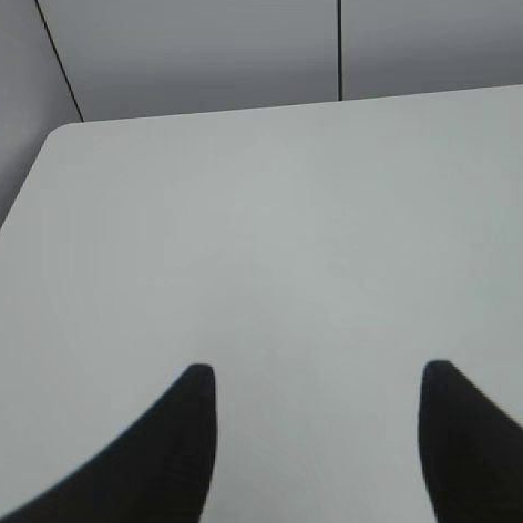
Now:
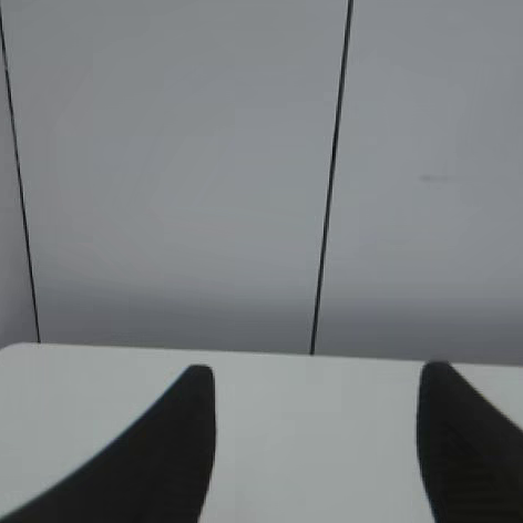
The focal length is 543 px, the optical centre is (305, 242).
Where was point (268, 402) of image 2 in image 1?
[302, 146]
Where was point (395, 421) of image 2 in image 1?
[422, 146]
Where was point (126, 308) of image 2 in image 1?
[156, 85]
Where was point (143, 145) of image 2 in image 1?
out of view
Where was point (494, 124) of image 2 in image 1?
out of view
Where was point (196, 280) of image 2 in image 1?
[216, 46]
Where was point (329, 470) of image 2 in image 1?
[363, 189]
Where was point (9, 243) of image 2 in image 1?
[29, 27]
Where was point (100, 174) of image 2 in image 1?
out of view
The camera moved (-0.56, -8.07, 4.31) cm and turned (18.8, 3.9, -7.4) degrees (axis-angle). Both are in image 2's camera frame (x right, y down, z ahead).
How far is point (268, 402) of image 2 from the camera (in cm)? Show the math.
Match in image 1: (302, 146)
Lens distortion: small
With the camera's turn undone = (302, 146) rotated by (-18.8, -3.9, 7.4) degrees = (266, 323)
Parallax in y = 323 - 402 = -79 px
Pixels from centre = 323 - 242 = 81 px
Depth = (focal length · move down - pixels from centre · move ahead) / parallax = (543 · (-8.07) - 81 · 4.31) / (-79) = (-4382.01 - 349.11) / (-79) = -4731.12 / (-79) = 59.9 cm
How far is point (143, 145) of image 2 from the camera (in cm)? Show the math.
Match in image 1: out of view, so can't triangulate
Depth by eye ≈ 64.4 cm
